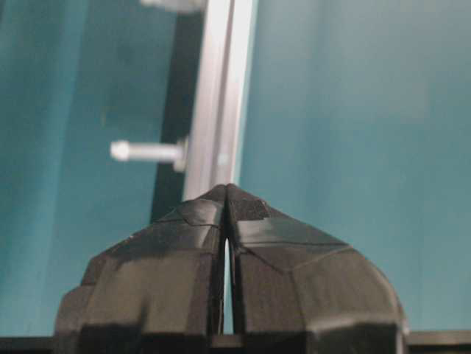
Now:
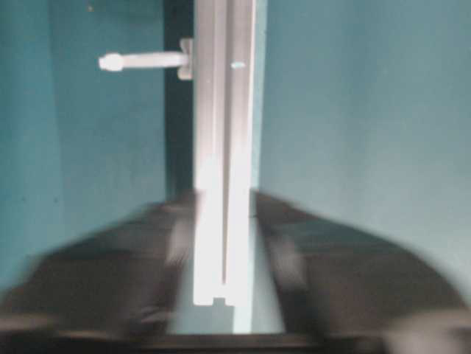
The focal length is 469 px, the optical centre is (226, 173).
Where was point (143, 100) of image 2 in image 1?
[130, 196]
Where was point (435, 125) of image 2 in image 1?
[379, 238]
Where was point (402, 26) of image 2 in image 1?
[349, 155]
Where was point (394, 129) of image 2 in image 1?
[345, 239]
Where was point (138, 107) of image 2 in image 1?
[125, 201]
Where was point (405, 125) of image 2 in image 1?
[355, 236]
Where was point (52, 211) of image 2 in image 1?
[24, 292]
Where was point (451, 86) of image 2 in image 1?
[390, 206]
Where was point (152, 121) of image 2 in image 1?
[136, 214]
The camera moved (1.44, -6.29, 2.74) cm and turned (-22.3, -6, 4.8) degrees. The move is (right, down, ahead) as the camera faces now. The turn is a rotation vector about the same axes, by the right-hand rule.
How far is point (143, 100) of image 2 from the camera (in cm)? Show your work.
Match in image 1: (130, 196)
Lens distortion: small
With the camera's turn undone = (130, 196) rotated by (22.3, 6, -4.8) degrees = (171, 15)
Parallax in y = 15 - 100 = -85 px
Pixels from centre = 15 - 173 = -158 px
Depth = (focal length · move down - pixels from centre · move ahead) / parallax = (469 · (-6.29) - (-158) · 2.74) / (-85) = (-2950.01 - (-432.92)) / (-85) = -2517.09 / (-85) = 29.6 cm
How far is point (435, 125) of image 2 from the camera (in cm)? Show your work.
Match in image 1: (379, 238)
Lens distortion: small
With the camera's turn undone = (379, 238) rotated by (22.3, 6, -4.8) degrees = (439, 35)
Parallax in y = 35 - 125 = -90 px
Pixels from centre = 35 - 173 = -138 px
Depth = (focal length · move down - pixels from centre · move ahead) / parallax = (469 · (-6.29) - (-138) · 2.74) / (-90) = (-2950.01 - (-378.12)) / (-90) = -2571.89 / (-90) = 28.6 cm
